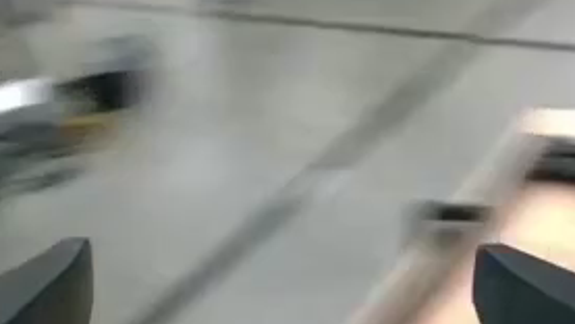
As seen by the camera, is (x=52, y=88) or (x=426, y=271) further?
(x=52, y=88)

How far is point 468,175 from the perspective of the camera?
2.433 meters

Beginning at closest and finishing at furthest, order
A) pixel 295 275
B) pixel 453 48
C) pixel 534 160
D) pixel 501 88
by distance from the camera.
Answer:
1. pixel 534 160
2. pixel 295 275
3. pixel 501 88
4. pixel 453 48

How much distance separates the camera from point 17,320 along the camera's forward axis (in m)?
0.075

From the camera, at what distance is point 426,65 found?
10.569ft

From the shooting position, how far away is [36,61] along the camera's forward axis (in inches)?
164.07

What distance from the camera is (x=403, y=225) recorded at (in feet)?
7.397

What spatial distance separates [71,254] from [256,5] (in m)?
4.482

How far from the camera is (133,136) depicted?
10.468 feet

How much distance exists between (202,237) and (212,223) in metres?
0.086

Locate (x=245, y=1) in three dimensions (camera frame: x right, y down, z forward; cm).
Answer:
(-29.3, -110.0, 457.9)

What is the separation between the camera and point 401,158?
8.544ft

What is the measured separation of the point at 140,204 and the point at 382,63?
1410 millimetres

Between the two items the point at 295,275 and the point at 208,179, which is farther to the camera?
the point at 208,179

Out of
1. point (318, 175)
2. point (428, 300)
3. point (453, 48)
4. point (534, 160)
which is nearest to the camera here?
point (428, 300)

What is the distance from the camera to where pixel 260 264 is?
2214mm

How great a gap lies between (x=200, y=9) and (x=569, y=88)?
263.3cm

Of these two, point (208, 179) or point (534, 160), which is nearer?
point (534, 160)

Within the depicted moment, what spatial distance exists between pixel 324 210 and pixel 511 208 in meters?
1.573

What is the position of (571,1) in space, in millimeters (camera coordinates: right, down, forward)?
(1423, -813, 3514)

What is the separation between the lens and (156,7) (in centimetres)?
483.7

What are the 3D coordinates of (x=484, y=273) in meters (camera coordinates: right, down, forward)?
(0.030, 0.017, 0.108)

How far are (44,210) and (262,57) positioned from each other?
151.3cm
